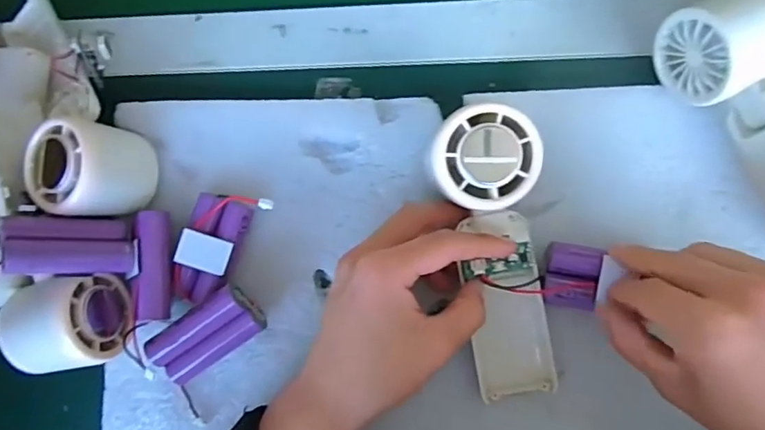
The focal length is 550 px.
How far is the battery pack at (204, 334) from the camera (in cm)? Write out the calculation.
Endpoints: (155, 367), (249, 300)
Physical size ≈ 6.9 cm
Apparent size = √((249 − 155)² + (367 − 300)²) = 115 px
Depth = focal length × physical size / apparent size = 550 × 6.9 / 115 = 33.0 cm
